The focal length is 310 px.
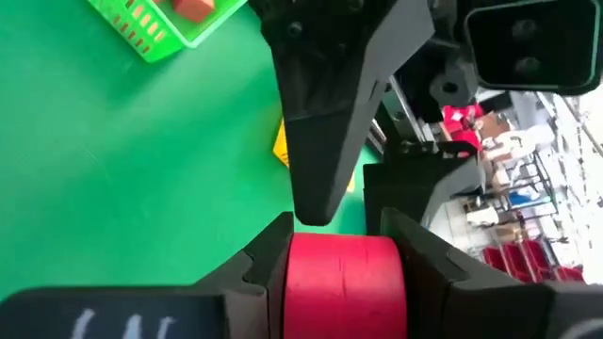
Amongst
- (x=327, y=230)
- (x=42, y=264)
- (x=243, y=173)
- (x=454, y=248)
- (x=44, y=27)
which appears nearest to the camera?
(x=454, y=248)

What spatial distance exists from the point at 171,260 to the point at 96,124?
0.11 m

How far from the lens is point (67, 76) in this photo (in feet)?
0.69

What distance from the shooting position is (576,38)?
117 mm

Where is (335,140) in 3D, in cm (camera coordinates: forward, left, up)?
(9.2, -1.0, 0.9)

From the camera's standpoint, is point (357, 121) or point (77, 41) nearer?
point (357, 121)

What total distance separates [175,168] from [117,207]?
2.32 inches

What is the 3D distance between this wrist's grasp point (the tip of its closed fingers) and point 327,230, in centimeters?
30.0

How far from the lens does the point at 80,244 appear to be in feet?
0.62

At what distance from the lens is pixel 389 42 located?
0.09 meters

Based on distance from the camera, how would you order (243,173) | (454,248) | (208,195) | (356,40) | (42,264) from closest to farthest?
(454,248) → (356,40) → (42,264) → (208,195) → (243,173)

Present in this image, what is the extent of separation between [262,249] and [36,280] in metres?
0.17

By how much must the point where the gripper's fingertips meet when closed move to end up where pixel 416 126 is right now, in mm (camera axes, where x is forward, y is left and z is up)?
(53, -51, 43)

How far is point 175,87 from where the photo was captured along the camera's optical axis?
0.28 m

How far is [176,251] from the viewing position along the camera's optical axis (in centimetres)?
23.8

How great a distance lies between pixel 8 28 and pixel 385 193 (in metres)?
0.25

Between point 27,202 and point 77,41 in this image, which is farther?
point 77,41

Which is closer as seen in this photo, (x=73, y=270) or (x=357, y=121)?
(x=357, y=121)

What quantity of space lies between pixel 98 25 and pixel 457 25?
256mm

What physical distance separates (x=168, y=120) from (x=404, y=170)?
0.682 feet

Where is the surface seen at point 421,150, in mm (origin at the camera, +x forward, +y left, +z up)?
(164, -64, 12)

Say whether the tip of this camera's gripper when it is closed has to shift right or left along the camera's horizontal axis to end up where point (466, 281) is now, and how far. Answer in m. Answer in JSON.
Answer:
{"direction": "right", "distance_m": 0.021}

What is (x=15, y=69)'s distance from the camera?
0.19 m

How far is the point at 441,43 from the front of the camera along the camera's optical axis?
12.9cm

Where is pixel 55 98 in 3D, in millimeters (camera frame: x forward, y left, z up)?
(201, 165, 49)

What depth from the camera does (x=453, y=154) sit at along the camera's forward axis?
0.16 metres

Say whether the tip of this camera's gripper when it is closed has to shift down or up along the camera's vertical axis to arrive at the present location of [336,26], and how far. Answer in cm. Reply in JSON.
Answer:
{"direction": "up", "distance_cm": 6.6}
